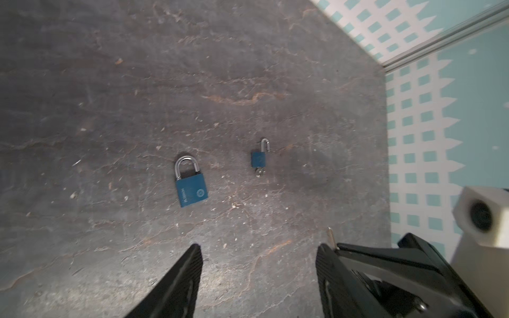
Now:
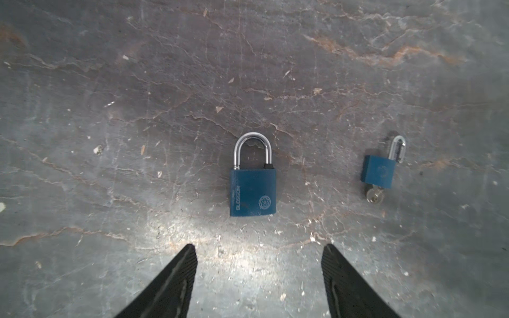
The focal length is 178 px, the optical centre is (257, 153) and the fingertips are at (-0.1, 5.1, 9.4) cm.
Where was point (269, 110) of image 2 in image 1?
[190, 141]
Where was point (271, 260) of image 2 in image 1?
[213, 227]
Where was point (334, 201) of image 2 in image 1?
[240, 182]
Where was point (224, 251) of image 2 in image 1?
[182, 232]
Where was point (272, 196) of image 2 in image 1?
[204, 189]
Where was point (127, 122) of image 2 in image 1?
[94, 171]
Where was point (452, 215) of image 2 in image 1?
[300, 171]
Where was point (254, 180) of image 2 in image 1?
[191, 182]
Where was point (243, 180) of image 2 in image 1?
[184, 184]
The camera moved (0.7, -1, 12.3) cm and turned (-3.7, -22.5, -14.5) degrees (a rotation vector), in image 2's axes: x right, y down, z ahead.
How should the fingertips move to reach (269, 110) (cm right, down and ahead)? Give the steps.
Same point in image 1: (190, 141)
Lens distortion: small
Corrected for the turn = (190, 141) rotated by (3.7, 22.5, 14.5) degrees = (268, 123)
Parallax in y = 123 − 110 = 13 px
Pixels from centre = 123 − 153 = -30 px
Depth = (focal length × move down − pixels from centre × move ahead) / parallax = (178 × (-1) − (-30) × 12.3) / 13 = (-178 − (-369)) / 13 = 191 / 13 = 14.7 cm
Right of the camera ≈ 0.9 cm
Down from the camera ≈ -3.4 cm
Offset = (right, down, depth) − fingertips = (0.9, -3.4, 14.7) − (-0.1, 5.1, 9.4) = (1.0, -8.5, 5.3) cm
Between the fingers? no
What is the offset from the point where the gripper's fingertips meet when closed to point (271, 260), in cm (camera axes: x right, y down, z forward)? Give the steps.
Same point in image 1: (213, 227)
Lens distortion: small
Corrected for the turn = (213, 227) rotated by (3.7, 22.5, 14.5) degrees = (269, 208)
Parallax in y = 208 − 260 = -52 px
Pixels from centre = 208 − 153 = 55 px
Depth = (focal length × move down − pixels from centre × move ahead) / parallax = (178 × (-1) − 55 × 12.3) / (-52) = (-178 − 676.5) / (-52) = -854.5 / (-52) = 16.4 cm
Right of the camera ≈ 1.3 cm
Down from the camera ≈ 9.2 cm
Offset = (right, down, depth) − fingertips = (1.3, 9.2, 16.4) − (-0.1, 5.1, 9.4) = (1.4, 4.1, 7.0) cm
Between the fingers? no
